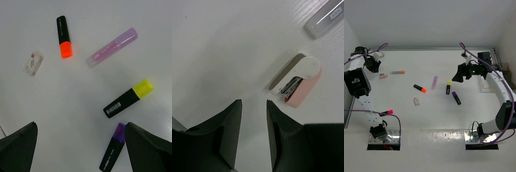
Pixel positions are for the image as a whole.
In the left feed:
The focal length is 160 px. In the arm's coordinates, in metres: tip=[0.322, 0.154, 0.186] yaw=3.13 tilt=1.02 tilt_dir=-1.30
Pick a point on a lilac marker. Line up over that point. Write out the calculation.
Lilac marker: pixel (112, 47)
Going straight down, the gripper lands at: (122, 122)
Offset right in the image ≈ -0.015 m
Offset up in the image ≈ 0.154 m
Image right, in the arm's axes = (cos(yaw), sin(yaw)) = (cos(3.13), sin(3.13)) = (-1.000, 0.012)
Image up, in the arm's axes = (-sin(yaw), cos(yaw)) = (-0.012, -1.000)
Move = offset right × image right + offset up × image up = -0.015 × (-1.000, 0.012) + 0.154 × (-0.012, -1.000) = (0.013, -0.154) m
New position = tip + move = (0.322, 0.154) + (0.013, -0.154) = (0.335, 0.000) m
Distance to move = √(0.013² + (-0.154)²) = 0.155 m
Lined up before moving (within 0.02 m)? 0.155 ≥ 0.02, so no
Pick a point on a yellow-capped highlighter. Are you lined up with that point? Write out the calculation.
Yellow-capped highlighter: pixel (128, 98)
Going straight down, the gripper lands at: (122, 122)
Offset right in the image ≈ 0.015 m
Offset up in the image ≈ 0.046 m
Image right, in the arm's axes = (cos(yaw), sin(yaw)) = (cos(3.13), sin(3.13)) = (-1.000, 0.012)
Image up, in the arm's axes = (-sin(yaw), cos(yaw)) = (-0.012, -1.000)
Move = offset right × image right + offset up × image up = 0.015 × (-1.000, 0.012) + 0.046 × (-0.012, -1.000) = (-0.016, -0.046) m
New position = tip + move = (0.322, 0.154) + (-0.016, -0.046) = (0.306, 0.108) m
Distance to move = √((-0.016)² + (-0.046)²) = 0.049 m
Lined up (within 0.02 m)? 0.049 ≥ 0.02, so no
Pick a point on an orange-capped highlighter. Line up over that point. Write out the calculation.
Orange-capped highlighter: pixel (63, 36)
Going straight down, the gripper lands at: (122, 122)
Offset right in the image ≈ -0.127 m
Offset up in the image ≈ 0.200 m
Image right, in the arm's axes = (cos(yaw), sin(yaw)) = (cos(3.13), sin(3.13)) = (-1.000, 0.012)
Image up, in the arm's axes = (-sin(yaw), cos(yaw)) = (-0.012, -1.000)
Move = offset right × image right + offset up × image up = -0.127 × (-1.000, 0.012) + 0.200 × (-0.012, -1.000) = (0.125, -0.202) m
New position = tip + move = (0.322, 0.154) + (0.125, -0.202) = (0.447, -0.048) m
Distance to move = √(0.125² + (-0.202)²) = 0.238 m
Lined up before moving (within 0.02 m)? 0.238 ≥ 0.02, so no
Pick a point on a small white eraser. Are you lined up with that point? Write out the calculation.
Small white eraser: pixel (33, 64)
Going straight down, the gripper lands at: (122, 122)
Offset right in the image ≈ -0.218 m
Offset up in the image ≈ 0.146 m
Image right, in the arm's axes = (cos(yaw), sin(yaw)) = (cos(3.13), sin(3.13)) = (-1.000, 0.012)
Image up, in the arm's axes = (-sin(yaw), cos(yaw)) = (-0.012, -1.000)
Move = offset right × image right + offset up × image up = -0.218 × (-1.000, 0.012) + 0.146 × (-0.012, -1.000) = (0.216, -0.149) m
New position = tip + move = (0.322, 0.154) + (0.216, -0.149) = (0.538, 0.005) m
Distance to move = √(0.216² + (-0.149)²) = 0.262 m
Lined up (within 0.02 m)? 0.262 ≥ 0.02, so no
